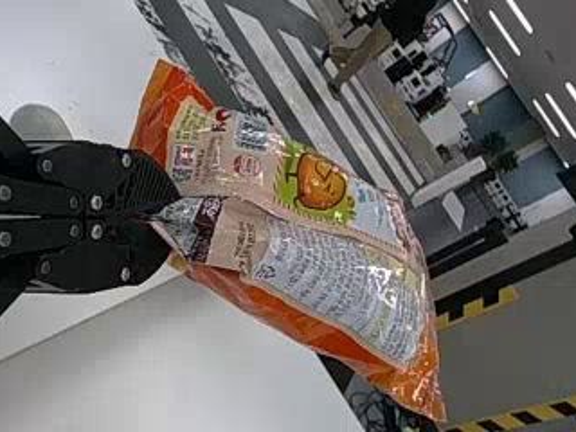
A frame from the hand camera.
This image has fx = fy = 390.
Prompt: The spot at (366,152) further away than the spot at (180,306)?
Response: yes

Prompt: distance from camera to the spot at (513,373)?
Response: 192 centimeters

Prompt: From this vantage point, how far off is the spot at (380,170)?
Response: 429 centimeters

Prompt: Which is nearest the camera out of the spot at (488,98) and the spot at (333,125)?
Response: the spot at (333,125)

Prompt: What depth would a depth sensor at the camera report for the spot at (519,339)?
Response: 188 centimeters

